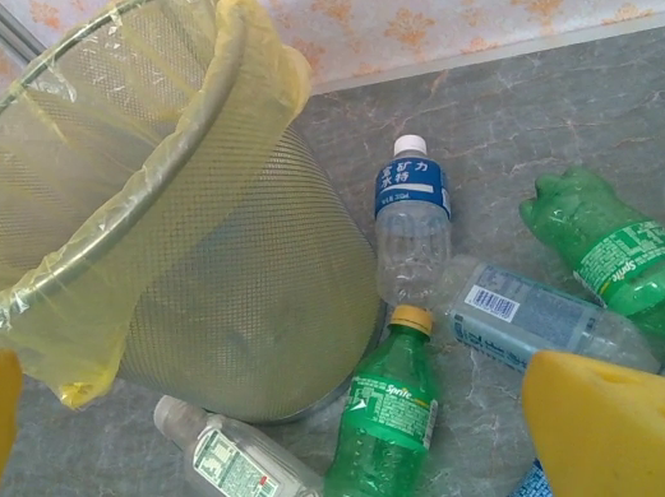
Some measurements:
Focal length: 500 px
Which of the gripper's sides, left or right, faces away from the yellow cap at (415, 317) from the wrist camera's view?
left
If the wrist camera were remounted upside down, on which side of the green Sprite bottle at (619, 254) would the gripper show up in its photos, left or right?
right
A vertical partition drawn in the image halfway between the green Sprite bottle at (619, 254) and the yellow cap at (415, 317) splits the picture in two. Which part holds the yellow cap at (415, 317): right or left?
left
